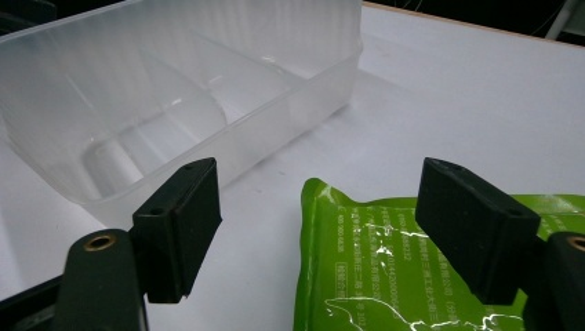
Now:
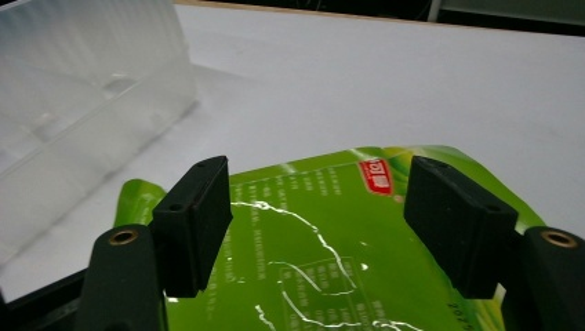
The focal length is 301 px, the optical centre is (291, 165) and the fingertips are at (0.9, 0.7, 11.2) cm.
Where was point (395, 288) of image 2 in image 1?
out of view
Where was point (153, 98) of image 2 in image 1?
[321, 95]
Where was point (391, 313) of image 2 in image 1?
out of view
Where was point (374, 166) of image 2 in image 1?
out of view
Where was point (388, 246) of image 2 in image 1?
out of view
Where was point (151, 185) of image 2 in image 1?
[327, 187]
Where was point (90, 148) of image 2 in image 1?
[260, 135]
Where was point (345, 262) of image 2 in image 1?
out of view
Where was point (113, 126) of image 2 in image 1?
[284, 117]
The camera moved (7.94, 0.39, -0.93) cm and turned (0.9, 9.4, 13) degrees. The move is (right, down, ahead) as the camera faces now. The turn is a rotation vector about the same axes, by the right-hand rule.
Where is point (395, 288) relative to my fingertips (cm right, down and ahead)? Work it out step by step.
In image 1: out of view, so can't triangulate
Depth by eye ≈ 12.8 cm
Right of the camera = (x − centre x) × depth ÷ focal length = (395 − 291) × 12.8 ÷ 301 = 4.4 cm
Down from the camera = (y − centre y) × depth ÷ focal length = (288 − 165) × 12.8 ÷ 301 = 5.2 cm
From the fingertips = (right, down, depth) − fingertips = (4.4, 5.2, 12.8) − (0.9, 0.7, 11.2) = (3.5, 4.5, 1.6) cm
Would closing now pinch that exact spot? no
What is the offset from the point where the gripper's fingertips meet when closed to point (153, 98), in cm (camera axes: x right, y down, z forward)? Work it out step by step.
In image 1: (321, 95)
Lens distortion: small
With the camera's turn undone = (321, 95) rotated by (-0.9, -9.4, -13) degrees = (256, 100)
Parallax in x = 256 − 153 = 103 px
Pixels from centre = 256 − 291 = -35 px
Depth = (focal length × move right − pixels from centre × move ahead) ÷ parallax = (301 × 7.94 − (-35) × (-0.93)) ÷ 103 = (2389.94 − 32.55) ÷ 103 = 2357.39 ÷ 103 = 22.9 cm
Right of the camera = (x − centre x) × depth ÷ focal length = (153 − 291) × 22.9 ÷ 301 = -10.5 cm
Down from the camera = (y − centre y) × depth ÷ focal length = (98 − 165) × 22.9 ÷ 301 = -5.1 cm
From the fingertips = (right, down, depth) − fingertips = (-10.5, -5.1, 22.9) − (0.9, 0.7, 11.2) = (-11.4, -5.8, 11.7) cm
Would closing now pinch that exact spot? no
